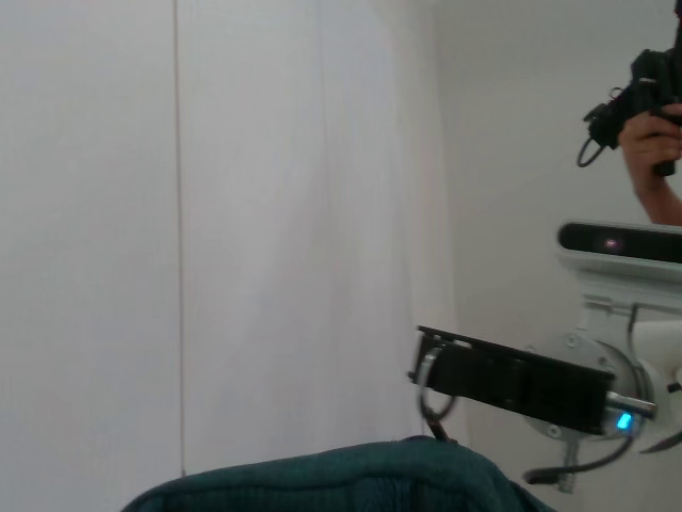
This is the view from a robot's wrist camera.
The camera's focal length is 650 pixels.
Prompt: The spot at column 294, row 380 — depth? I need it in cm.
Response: About 83.9 cm.

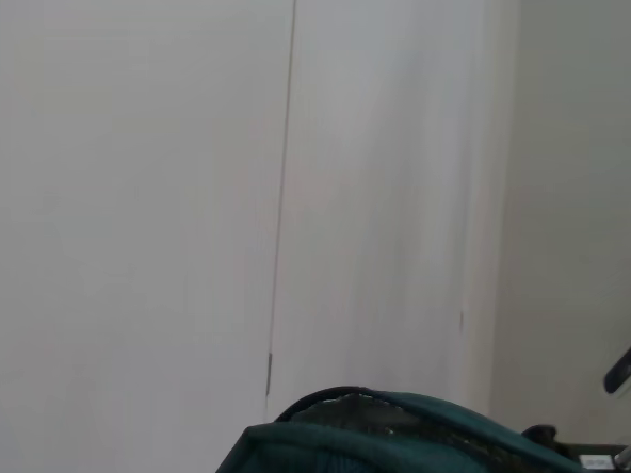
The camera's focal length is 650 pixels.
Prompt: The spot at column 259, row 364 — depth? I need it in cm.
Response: About 64.0 cm.

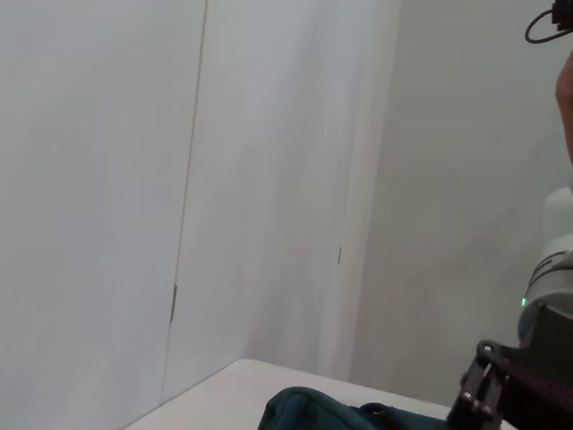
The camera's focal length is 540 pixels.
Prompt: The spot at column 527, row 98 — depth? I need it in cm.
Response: About 148.0 cm.

